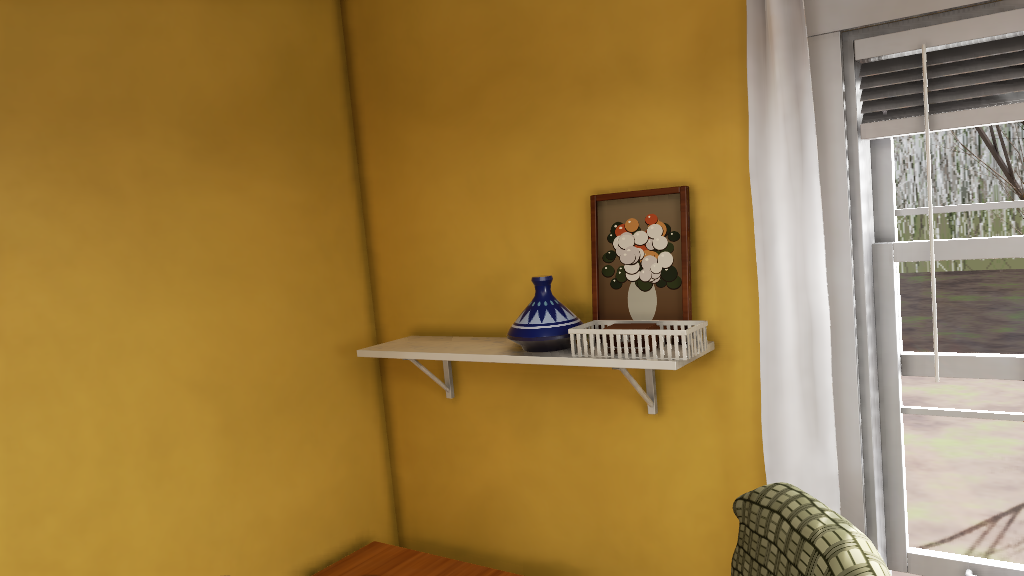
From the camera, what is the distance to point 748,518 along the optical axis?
1.228 metres

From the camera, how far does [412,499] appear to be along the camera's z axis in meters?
2.123

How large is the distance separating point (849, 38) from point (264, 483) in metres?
1.548

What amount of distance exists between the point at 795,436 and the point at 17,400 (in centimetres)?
141.1

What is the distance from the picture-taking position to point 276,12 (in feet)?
6.133

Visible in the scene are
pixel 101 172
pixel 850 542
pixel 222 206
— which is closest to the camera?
pixel 850 542

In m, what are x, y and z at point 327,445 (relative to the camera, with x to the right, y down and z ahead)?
(-0.472, 0.403, 1.971)

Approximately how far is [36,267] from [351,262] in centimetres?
77.8

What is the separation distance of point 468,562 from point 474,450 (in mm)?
315

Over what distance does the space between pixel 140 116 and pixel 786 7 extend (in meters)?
1.270

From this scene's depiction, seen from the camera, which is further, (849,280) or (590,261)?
(590,261)

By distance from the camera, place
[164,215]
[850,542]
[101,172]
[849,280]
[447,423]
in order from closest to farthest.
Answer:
[850,542]
[849,280]
[101,172]
[164,215]
[447,423]

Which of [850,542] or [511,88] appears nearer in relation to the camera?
[850,542]

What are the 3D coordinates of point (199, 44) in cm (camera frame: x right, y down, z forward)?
(-68.8, -53.6, 169.7)

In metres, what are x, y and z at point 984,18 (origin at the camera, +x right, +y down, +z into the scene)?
(0.755, -0.431, 1.232)

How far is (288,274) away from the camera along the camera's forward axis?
1882 millimetres

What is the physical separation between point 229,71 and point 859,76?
52.12 inches

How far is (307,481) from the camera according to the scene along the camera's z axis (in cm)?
191.6

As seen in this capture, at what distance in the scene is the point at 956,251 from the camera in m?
1.357

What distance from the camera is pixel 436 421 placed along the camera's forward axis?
2.034 meters

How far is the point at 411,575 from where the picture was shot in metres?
1.843

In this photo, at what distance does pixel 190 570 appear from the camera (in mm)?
1653

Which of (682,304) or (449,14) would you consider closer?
(682,304)
